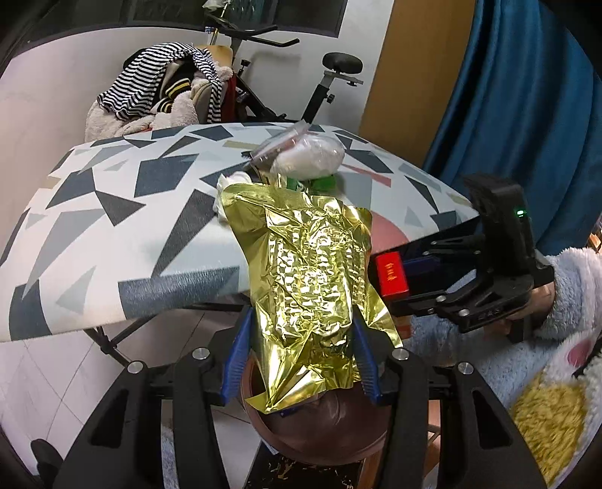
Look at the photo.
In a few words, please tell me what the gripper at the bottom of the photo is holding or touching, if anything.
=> A crumpled gold foil bag
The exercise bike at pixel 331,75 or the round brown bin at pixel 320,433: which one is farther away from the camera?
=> the exercise bike
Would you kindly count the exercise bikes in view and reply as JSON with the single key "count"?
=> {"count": 1}
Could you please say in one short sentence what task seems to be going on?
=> A crumpled gold foil bag seems to be being put into a round brown bin.
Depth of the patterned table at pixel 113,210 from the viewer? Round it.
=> 0.23 metres
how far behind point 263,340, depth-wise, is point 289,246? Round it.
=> 0.02 metres
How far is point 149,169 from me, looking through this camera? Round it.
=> 0.32 metres
